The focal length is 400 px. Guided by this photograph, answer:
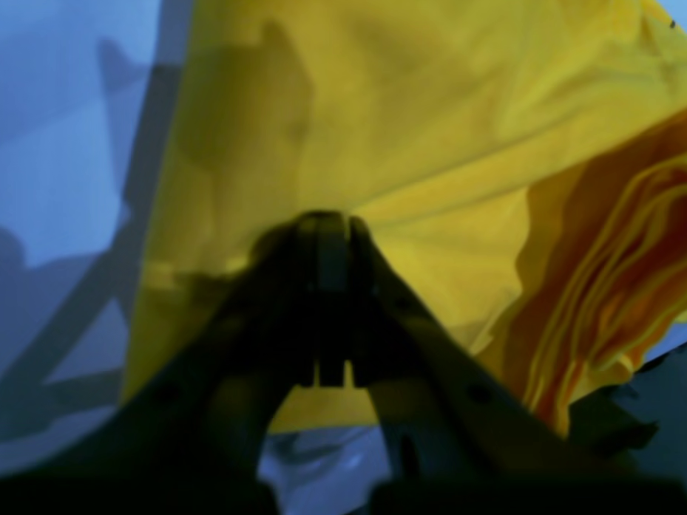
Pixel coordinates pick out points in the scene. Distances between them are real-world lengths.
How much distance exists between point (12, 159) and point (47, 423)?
0.078 meters

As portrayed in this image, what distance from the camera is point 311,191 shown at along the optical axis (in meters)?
0.112

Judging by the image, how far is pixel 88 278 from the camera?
9.8cm

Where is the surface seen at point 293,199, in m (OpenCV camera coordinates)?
(-0.014, -0.016, 0.110)

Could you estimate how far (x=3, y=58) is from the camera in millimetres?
72

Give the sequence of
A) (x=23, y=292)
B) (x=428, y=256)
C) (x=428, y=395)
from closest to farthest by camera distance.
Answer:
(x=428, y=395)
(x=23, y=292)
(x=428, y=256)

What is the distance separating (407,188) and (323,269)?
52 mm

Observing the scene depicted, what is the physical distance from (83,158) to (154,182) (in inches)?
0.59

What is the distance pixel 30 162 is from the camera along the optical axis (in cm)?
8.2

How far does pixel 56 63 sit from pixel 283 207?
57 millimetres

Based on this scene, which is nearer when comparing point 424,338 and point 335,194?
point 424,338

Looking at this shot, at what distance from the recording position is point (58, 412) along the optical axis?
4.42 inches

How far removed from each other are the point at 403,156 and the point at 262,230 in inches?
1.93

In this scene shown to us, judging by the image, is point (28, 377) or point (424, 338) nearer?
point (424, 338)

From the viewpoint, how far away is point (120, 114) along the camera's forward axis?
0.277ft

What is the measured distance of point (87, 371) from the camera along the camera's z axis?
4.32 inches

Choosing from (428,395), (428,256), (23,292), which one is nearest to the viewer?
(428,395)

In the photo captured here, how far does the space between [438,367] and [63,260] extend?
0.293 feet

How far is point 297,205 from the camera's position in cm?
11.2

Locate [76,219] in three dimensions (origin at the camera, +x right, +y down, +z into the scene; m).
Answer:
(-0.062, -0.009, 0.091)

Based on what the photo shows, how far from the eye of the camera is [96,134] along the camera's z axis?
0.084m

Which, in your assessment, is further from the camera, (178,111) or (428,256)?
(428,256)

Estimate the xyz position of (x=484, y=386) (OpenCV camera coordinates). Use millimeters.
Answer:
(23, 21, 66)
